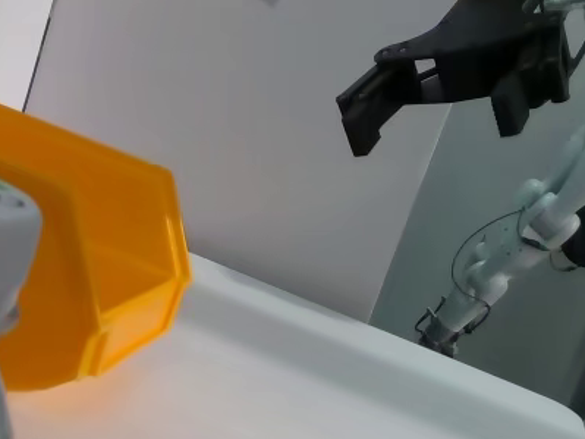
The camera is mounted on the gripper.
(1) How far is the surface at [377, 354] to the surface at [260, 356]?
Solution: about 13.9 centimetres
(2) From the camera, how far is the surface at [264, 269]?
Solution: about 90.1 centimetres
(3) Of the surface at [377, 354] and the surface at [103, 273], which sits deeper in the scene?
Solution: the surface at [377, 354]
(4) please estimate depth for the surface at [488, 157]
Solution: about 234.5 centimetres
